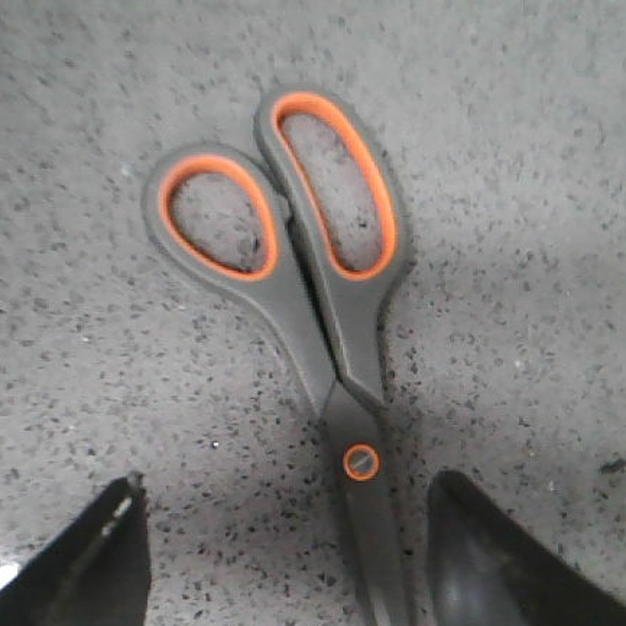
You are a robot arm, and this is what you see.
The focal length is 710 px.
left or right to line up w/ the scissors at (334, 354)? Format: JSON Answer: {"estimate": "right"}
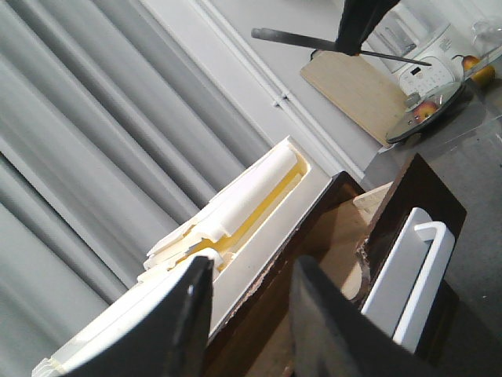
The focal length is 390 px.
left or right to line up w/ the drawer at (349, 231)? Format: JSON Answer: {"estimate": "right"}
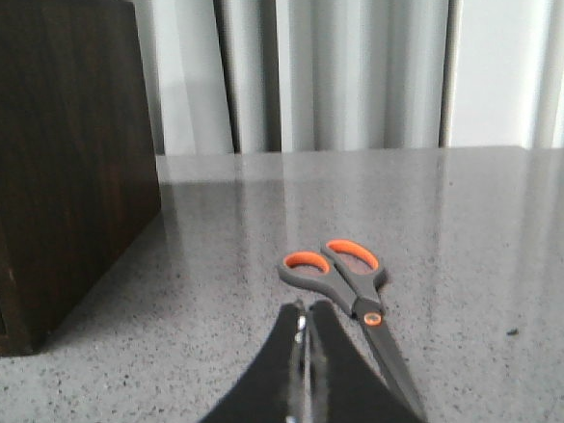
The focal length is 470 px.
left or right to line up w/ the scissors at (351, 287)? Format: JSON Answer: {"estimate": "right"}
